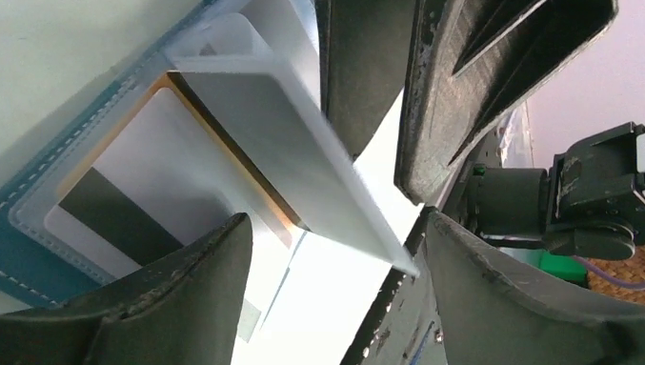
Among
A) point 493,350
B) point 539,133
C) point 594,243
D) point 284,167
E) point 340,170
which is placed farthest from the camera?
point 539,133

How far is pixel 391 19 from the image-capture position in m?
0.138

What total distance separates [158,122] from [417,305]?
0.761ft

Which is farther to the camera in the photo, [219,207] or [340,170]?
[219,207]

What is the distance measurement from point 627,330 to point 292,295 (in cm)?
15.7

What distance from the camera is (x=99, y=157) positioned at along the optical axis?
0.364 feet

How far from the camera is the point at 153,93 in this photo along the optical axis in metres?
0.125

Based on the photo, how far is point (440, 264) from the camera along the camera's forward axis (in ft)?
0.413

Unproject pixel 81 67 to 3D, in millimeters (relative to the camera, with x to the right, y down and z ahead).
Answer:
(-67, -32, 115)

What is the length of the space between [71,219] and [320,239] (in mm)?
119

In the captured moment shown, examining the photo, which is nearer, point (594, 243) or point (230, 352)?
point (230, 352)

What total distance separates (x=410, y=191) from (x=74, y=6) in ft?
0.347

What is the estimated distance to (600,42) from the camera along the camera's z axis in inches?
20.38

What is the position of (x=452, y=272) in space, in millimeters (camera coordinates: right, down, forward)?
(36, 25, 113)

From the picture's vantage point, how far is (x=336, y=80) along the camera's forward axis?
0.435 ft

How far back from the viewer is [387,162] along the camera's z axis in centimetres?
25.9

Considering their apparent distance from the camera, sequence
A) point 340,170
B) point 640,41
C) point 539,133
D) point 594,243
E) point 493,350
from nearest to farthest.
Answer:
point 493,350
point 340,170
point 594,243
point 640,41
point 539,133

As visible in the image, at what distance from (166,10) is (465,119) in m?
0.102

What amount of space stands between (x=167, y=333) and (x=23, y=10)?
3.49 inches

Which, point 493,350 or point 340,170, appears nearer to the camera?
point 493,350

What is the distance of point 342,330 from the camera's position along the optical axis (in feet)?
0.732

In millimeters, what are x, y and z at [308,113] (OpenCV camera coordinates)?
(-3, -17, 102)

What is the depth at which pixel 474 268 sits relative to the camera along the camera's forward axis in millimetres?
93
